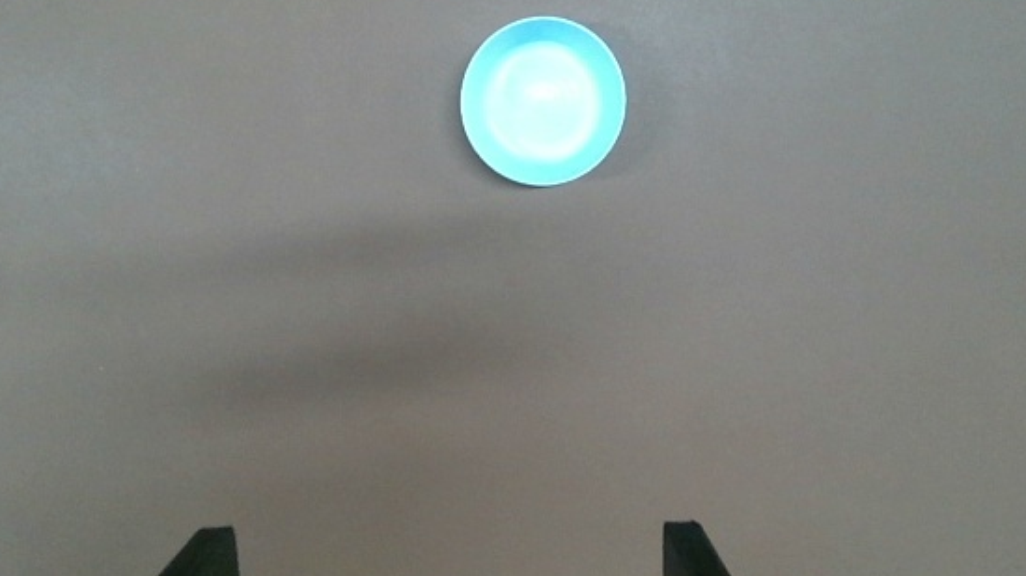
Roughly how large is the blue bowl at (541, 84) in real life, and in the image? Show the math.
Actual size ≈ 12.5 cm
Edges: (543, 17), (543, 185)
Size in pixels = 185 - 17 = 168 px
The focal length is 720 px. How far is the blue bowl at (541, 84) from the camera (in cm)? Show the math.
Distance from the camera = focal length · actual size / size in pixels = 720 · 12.5 / 168 = 53.6 cm
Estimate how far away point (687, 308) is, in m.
0.599
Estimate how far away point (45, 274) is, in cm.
61.4
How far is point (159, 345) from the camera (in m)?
0.624
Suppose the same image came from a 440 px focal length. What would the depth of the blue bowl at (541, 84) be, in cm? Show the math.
Distance from the camera = focal length · actual size / size in pixels = 440 · 12.5 / 168 = 32.7 cm
